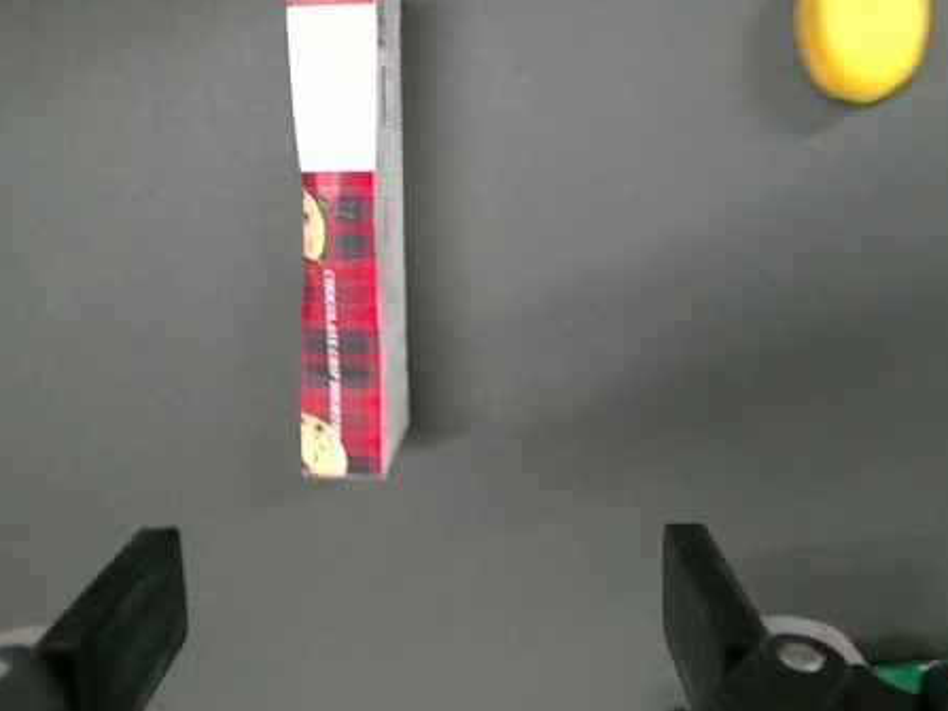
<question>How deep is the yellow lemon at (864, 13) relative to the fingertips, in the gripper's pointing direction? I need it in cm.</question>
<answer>23.6 centimetres</answer>
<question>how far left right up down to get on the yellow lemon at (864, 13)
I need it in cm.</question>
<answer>right by 19.1 centimetres, up by 13.0 centimetres</answer>
